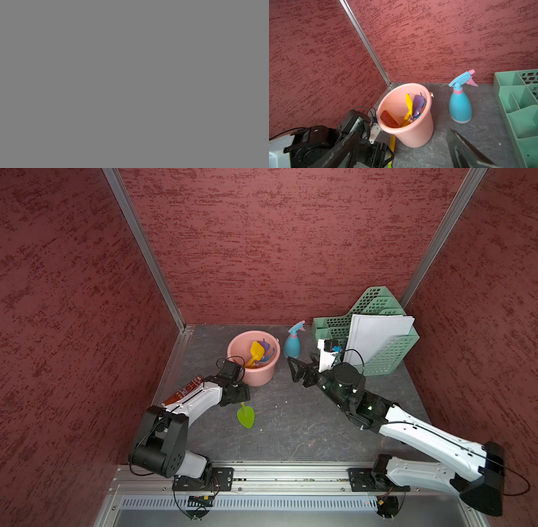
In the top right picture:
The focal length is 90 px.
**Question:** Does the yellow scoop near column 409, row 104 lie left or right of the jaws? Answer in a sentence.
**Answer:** The yellow scoop near column 409, row 104 lies to the gripper's right.

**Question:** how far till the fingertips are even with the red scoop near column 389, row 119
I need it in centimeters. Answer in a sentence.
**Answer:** The approach-axis offset between the TCP and the red scoop near column 389, row 119 is 20.8 centimeters.

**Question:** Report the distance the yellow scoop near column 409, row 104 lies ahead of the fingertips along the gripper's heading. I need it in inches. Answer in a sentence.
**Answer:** Moving straight along its axis, the tool tip reaches the level of the yellow scoop near column 409, row 104 after 9.2 inches.

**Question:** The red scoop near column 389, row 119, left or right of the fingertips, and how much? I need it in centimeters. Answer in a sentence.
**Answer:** Measured left/right from the fingertips, the red scoop near column 389, row 119 sits 5.2 centimeters left.

